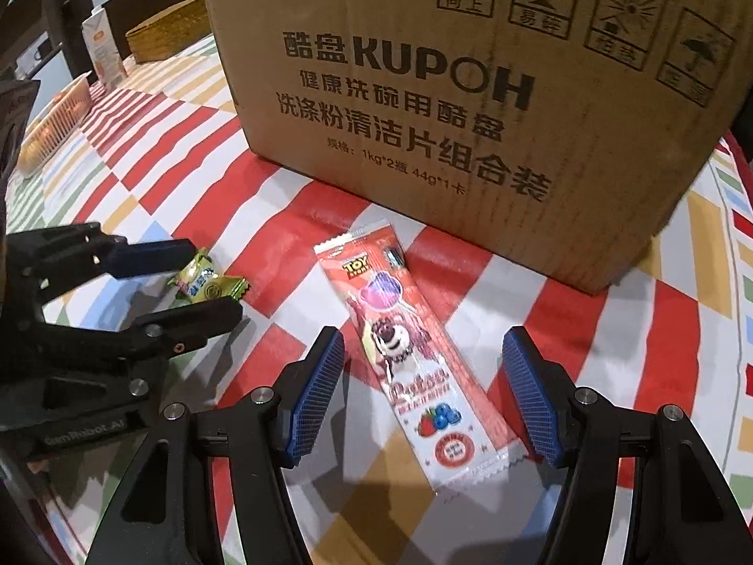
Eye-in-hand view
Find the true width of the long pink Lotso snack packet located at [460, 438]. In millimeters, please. My estimate is 33 mm.
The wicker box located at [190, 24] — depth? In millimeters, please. 397 mm.
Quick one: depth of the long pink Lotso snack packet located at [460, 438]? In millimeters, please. Roughly 105 mm from the viewpoint.
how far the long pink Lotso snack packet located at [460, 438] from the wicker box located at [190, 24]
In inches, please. About 29.7 in apart.
